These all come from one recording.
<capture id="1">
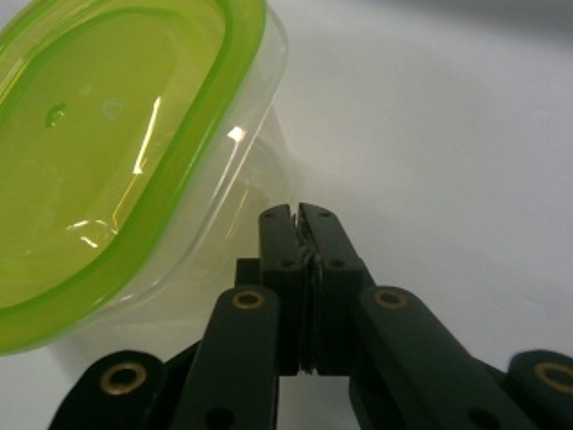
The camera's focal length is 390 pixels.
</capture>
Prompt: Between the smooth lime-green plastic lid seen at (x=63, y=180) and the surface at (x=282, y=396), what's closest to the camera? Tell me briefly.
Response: The closer one is the surface at (x=282, y=396).

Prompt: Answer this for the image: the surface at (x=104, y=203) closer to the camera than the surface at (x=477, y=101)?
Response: no

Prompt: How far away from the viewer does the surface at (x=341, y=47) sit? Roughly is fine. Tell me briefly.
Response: I'd say 146 mm.

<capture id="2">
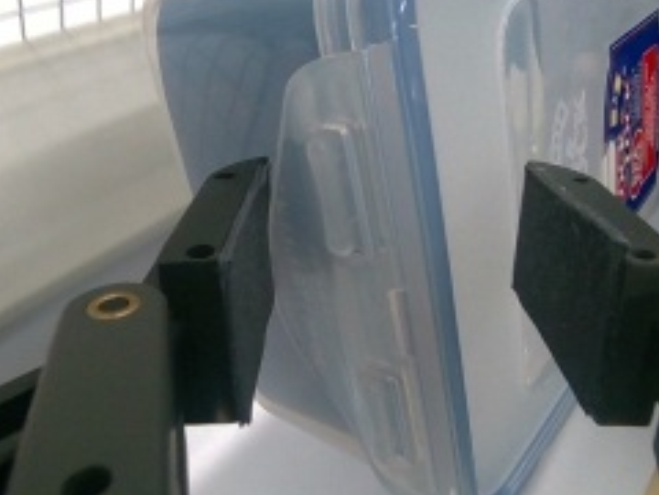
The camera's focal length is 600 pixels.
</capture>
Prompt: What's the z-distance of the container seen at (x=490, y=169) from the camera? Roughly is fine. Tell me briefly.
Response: It's roughly 133 mm from the lens.

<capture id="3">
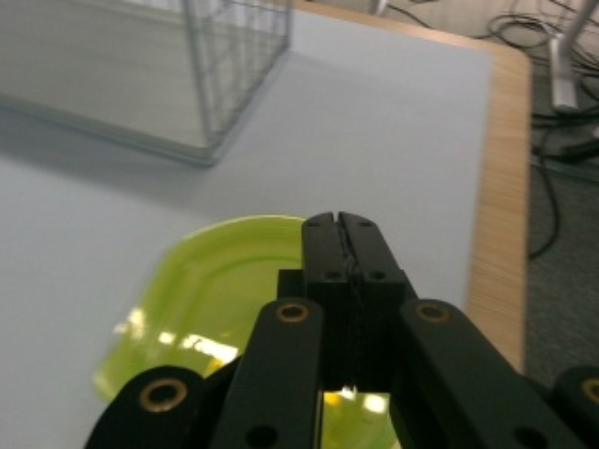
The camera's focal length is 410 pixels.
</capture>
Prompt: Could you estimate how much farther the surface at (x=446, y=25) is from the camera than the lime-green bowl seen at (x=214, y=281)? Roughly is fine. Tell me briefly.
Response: The surface at (x=446, y=25) sits 1428 mm further back.

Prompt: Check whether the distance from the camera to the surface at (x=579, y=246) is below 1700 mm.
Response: yes

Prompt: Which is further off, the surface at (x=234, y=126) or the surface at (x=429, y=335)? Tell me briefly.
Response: It would be the surface at (x=234, y=126).

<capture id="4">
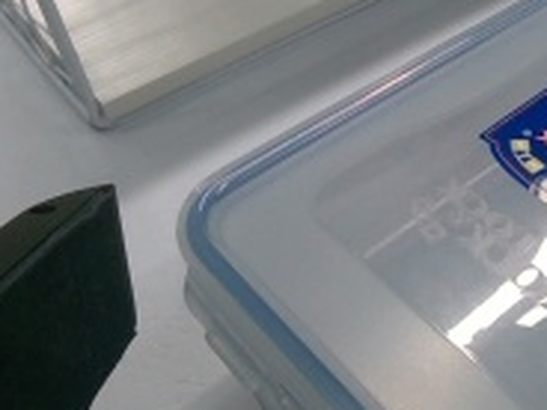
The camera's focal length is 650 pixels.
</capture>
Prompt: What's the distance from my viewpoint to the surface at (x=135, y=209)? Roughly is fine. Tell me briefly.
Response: It's about 254 mm away.

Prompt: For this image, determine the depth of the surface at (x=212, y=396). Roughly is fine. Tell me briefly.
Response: The camera is 195 mm from the surface at (x=212, y=396).

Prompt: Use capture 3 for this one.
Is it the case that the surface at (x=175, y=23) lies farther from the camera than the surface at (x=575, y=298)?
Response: no

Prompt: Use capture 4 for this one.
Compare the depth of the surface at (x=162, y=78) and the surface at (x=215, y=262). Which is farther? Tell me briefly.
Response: Probably the surface at (x=162, y=78).

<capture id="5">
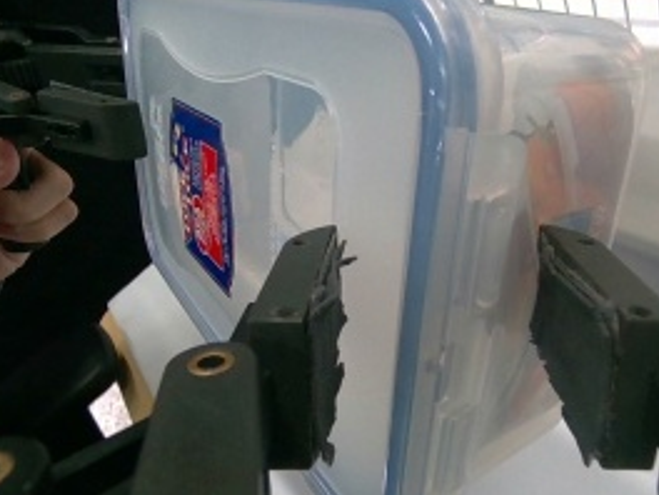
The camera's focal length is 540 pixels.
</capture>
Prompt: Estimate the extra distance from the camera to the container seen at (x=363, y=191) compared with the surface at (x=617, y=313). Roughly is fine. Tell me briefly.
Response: That's about 40 mm.

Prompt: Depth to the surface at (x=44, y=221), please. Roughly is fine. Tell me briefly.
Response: Maybe 311 mm.

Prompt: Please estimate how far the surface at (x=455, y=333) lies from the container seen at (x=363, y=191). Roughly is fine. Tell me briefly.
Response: Straight line: 34 mm.

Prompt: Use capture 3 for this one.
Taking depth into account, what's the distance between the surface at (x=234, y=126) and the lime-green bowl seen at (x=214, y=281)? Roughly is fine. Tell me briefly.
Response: Approximately 157 mm.

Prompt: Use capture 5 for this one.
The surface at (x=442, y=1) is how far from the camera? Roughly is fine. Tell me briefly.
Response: 81 mm, roughly.

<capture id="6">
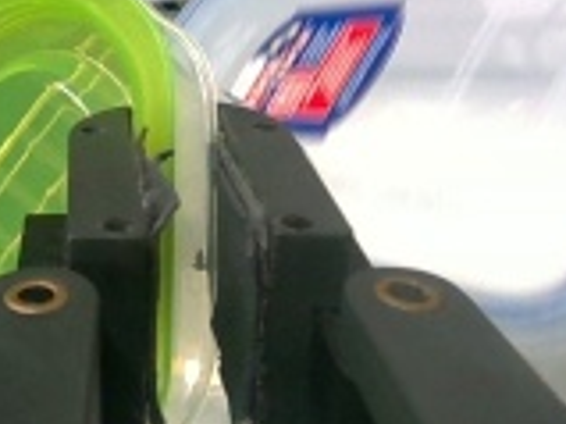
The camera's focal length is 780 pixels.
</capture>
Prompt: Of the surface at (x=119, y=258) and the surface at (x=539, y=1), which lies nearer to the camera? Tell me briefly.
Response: The surface at (x=119, y=258) is closest.

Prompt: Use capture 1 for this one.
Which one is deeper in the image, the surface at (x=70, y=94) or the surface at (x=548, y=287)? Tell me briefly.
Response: The surface at (x=70, y=94), by depth.

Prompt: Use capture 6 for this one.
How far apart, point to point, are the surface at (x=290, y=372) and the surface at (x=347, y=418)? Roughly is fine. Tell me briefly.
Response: Approximately 8 mm.

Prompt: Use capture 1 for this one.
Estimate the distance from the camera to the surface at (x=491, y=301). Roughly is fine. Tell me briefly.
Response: Depth: 102 mm.

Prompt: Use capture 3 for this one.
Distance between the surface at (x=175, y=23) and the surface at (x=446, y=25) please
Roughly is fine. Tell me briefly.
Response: About 1549 mm, straight-line.

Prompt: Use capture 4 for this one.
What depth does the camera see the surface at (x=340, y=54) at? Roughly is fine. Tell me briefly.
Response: Around 305 mm.

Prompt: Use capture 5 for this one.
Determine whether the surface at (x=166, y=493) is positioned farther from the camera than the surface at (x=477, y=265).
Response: no

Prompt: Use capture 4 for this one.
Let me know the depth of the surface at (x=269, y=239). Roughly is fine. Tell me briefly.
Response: 148 mm from the camera.

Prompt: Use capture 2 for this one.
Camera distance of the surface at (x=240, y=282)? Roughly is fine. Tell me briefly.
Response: Its depth is about 87 mm.

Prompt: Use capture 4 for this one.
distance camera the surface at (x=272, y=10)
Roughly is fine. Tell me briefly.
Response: 311 mm.

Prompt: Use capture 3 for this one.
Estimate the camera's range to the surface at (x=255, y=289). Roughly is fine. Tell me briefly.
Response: Approximately 175 mm.

